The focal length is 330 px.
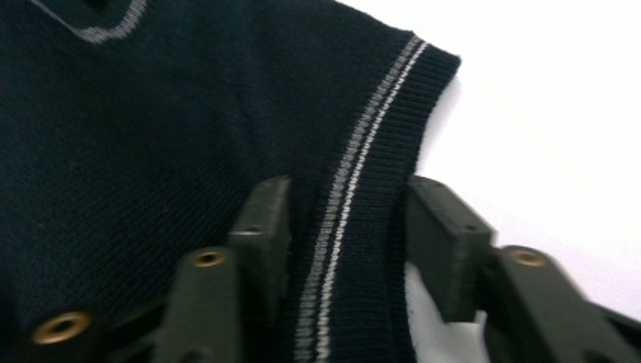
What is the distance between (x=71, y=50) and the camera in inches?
6.34

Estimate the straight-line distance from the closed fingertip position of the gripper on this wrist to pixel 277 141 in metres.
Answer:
0.031

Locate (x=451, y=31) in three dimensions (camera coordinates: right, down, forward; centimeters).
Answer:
(6.0, -6.9, 15.0)

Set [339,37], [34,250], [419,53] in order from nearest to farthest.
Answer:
[34,250] → [419,53] → [339,37]

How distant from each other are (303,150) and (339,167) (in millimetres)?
17

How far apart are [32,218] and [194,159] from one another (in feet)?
0.160

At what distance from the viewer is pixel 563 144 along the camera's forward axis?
12.0 centimetres

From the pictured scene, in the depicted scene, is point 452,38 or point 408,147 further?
point 452,38

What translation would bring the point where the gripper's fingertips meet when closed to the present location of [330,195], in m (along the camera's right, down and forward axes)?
(-0.006, -0.002, -0.015)

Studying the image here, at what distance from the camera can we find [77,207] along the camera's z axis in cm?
9.8

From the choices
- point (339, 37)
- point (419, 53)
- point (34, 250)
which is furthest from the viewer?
point (339, 37)

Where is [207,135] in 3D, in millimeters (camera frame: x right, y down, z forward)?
(-42, -17, 124)

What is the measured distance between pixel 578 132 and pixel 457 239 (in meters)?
0.091

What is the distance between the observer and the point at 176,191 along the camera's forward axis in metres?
0.104

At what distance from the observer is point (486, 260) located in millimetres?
69

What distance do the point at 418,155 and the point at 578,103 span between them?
0.078 m

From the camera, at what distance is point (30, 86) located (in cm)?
13.7

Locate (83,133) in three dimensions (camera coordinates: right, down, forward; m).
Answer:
(-0.086, -0.017, 0.119)

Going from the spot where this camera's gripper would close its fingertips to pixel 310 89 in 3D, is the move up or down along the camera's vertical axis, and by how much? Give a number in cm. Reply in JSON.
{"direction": "up", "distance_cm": 4.1}

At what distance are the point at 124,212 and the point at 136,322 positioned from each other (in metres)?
0.047

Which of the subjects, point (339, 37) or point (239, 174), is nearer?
point (239, 174)

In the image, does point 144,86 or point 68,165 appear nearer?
point 68,165

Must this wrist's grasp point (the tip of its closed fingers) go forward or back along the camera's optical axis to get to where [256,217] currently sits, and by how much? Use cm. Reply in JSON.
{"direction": "back", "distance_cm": 3.4}

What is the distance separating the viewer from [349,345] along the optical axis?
80 mm

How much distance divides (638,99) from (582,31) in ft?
0.130

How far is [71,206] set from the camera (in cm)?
9.8

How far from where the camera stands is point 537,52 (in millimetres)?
140
